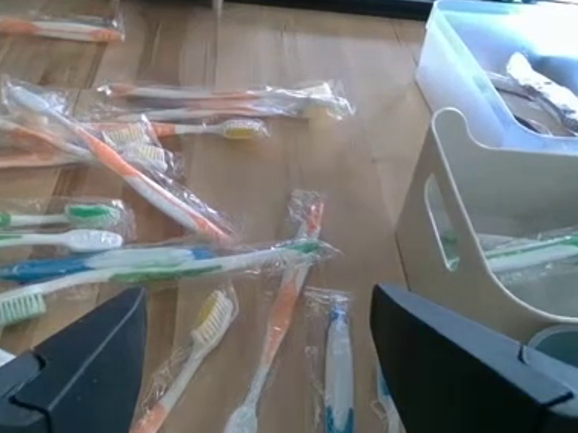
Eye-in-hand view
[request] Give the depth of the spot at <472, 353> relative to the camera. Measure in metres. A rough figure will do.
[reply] 0.08 metres.
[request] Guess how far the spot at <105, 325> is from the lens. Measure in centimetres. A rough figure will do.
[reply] Close to 8 centimetres.
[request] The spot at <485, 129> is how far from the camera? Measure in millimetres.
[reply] Roughly 348 millimetres from the viewpoint.
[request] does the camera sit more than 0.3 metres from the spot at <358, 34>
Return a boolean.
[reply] True
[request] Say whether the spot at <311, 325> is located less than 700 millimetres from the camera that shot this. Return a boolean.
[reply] True
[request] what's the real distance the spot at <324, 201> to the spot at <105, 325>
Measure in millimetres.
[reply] My estimate is 266 millimetres.
